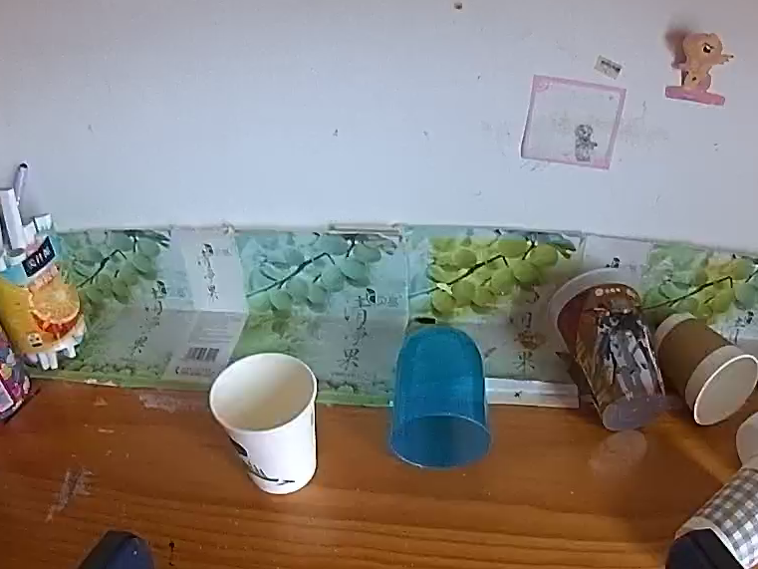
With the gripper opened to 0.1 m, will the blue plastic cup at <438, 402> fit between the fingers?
yep
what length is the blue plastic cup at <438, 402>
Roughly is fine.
approx. 0.11 m
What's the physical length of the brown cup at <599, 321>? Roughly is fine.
approx. 0.13 m
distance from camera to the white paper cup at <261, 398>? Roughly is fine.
approx. 0.43 m
